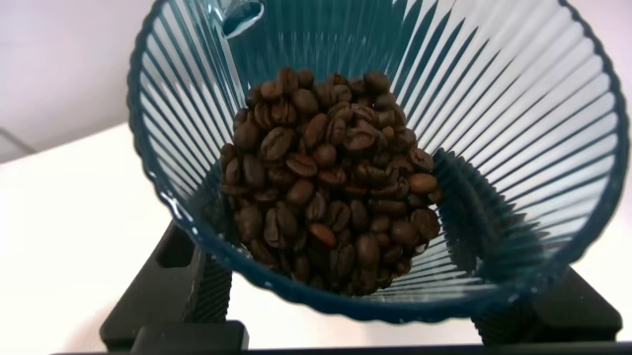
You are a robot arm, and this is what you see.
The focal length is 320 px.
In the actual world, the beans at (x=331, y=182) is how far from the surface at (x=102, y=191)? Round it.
31cm
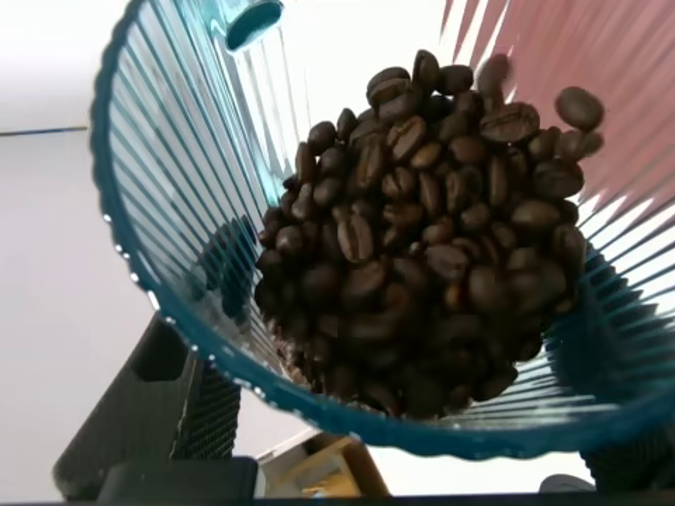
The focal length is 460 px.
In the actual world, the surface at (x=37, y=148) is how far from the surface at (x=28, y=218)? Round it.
9cm
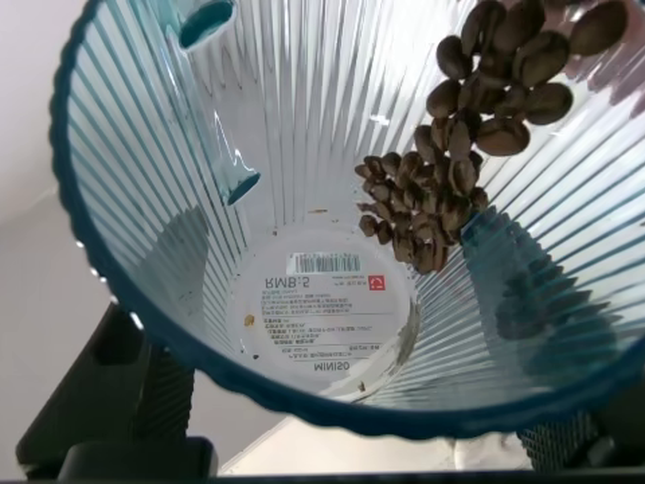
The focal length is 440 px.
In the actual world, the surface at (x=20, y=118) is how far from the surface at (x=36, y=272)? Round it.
19cm
